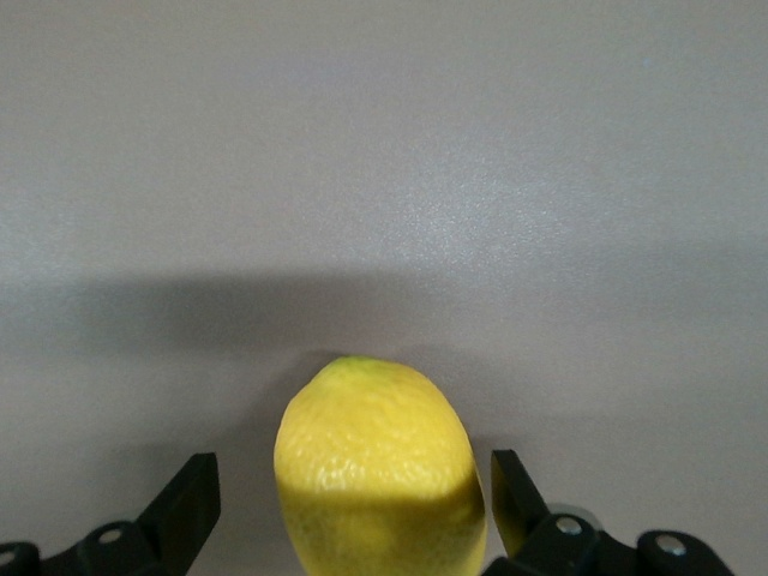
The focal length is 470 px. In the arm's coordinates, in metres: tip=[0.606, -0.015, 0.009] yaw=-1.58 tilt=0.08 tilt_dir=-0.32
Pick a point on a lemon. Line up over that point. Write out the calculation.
Lemon: at (377, 474)
Where the gripper would land: (356, 458)
Gap right in the picture ≈ 0.007 m
Gap up in the picture ≈ 0.011 m, ignoring height (the point only appears below the landing spot because of the viewpoint)
Picture right, in the arm's axes = (cos(yaw), sin(yaw)) = (cos(-1.58), sin(-1.58)) = (-0.009, -1.000)
Picture up, in the arm's axes = (-sin(yaw), cos(yaw)) = (1.000, -0.009)
Move = gap right × picture right + gap up × picture up = 0.007 × (-0.009, -1.000) + 0.011 × (1.000, -0.009) = (0.011, -0.007) m
New position = tip + move = (0.606, -0.015) + (0.011, -0.007) = (0.617, -0.022) m
Distance to move = √(0.011² + (-0.007)²) = 0.013 m
Lined up already (within 0.02 m)? 0.013 < 0.02, so yes
